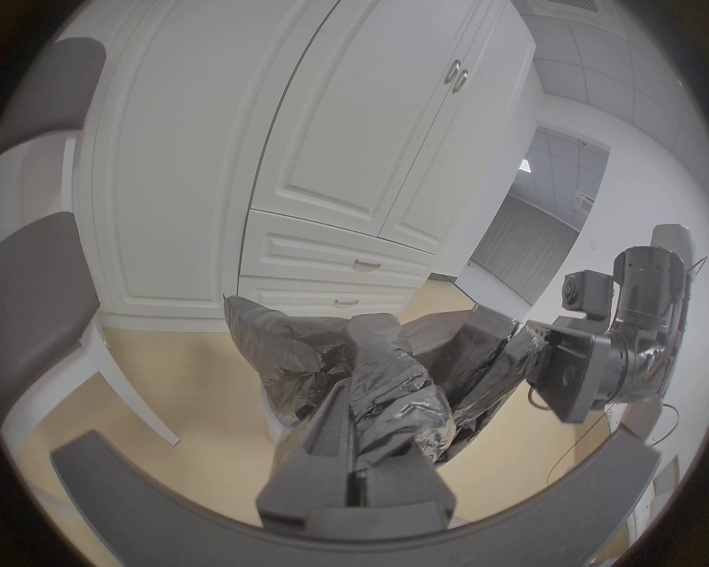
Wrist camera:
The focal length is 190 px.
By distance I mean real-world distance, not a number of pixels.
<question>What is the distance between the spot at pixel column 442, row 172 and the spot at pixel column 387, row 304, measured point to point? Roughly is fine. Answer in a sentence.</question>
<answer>As the crow flies, the spot at pixel column 442, row 172 to the spot at pixel column 387, row 304 is 24in.</answer>
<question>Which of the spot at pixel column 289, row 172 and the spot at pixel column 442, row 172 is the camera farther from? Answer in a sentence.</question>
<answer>For the spot at pixel column 289, row 172 versus the spot at pixel column 442, row 172, the deeper object is the spot at pixel column 442, row 172.</answer>
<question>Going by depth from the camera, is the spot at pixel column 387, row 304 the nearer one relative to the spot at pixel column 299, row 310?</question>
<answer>No</answer>
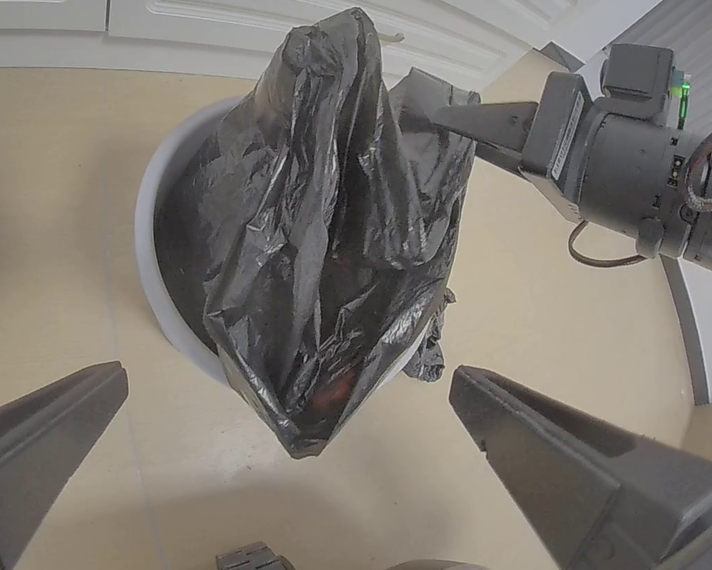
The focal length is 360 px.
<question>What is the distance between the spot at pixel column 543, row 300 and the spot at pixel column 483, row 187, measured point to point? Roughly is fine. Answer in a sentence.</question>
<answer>As the crow flies, the spot at pixel column 543, row 300 to the spot at pixel column 483, row 187 is 12in.</answer>
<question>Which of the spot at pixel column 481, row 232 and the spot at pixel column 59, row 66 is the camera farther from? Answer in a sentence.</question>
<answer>For the spot at pixel column 481, row 232 versus the spot at pixel column 59, row 66, the deeper object is the spot at pixel column 481, row 232.</answer>
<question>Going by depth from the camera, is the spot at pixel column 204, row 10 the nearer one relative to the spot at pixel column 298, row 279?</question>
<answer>No</answer>
